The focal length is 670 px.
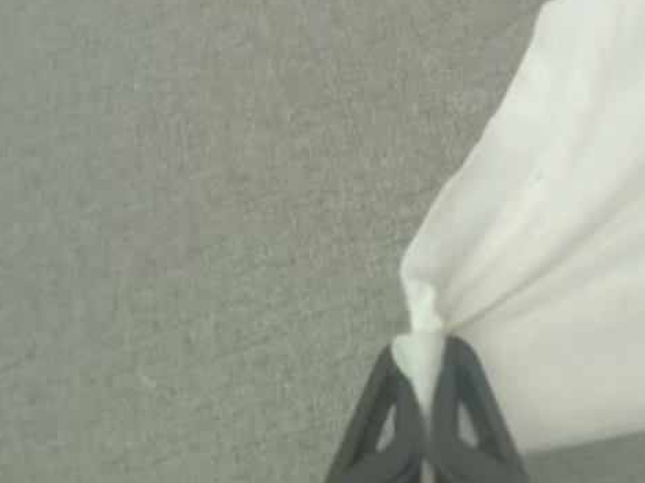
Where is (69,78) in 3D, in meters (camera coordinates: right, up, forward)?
(-0.093, 0.060, 0.281)

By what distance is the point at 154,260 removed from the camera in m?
0.217

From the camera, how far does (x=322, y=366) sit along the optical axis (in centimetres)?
17.8

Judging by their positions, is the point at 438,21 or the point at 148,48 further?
the point at 148,48

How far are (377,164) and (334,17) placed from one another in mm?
71

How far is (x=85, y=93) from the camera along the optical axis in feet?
0.892

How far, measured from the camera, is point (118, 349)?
0.204 m

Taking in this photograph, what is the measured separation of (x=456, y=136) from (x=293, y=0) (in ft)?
0.312

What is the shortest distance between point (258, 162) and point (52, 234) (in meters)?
0.072

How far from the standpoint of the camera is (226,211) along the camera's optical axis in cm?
21.6

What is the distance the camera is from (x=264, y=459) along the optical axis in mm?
172

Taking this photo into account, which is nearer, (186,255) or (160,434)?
(160,434)

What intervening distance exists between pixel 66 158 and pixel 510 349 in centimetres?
18.0

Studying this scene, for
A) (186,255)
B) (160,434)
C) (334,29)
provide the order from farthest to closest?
(334,29) > (186,255) > (160,434)

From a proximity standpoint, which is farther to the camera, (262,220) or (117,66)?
(117,66)

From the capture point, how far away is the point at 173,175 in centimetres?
23.3

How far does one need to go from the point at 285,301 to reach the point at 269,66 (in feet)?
0.306

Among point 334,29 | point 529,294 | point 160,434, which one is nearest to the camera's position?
point 529,294

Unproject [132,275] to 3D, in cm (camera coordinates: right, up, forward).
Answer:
(-5.6, -1.1, 21.6)

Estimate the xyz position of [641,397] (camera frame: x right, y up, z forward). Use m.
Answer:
(0.070, -0.035, 0.138)

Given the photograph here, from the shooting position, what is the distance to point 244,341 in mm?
190

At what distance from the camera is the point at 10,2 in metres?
0.334

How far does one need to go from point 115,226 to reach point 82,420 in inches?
2.49
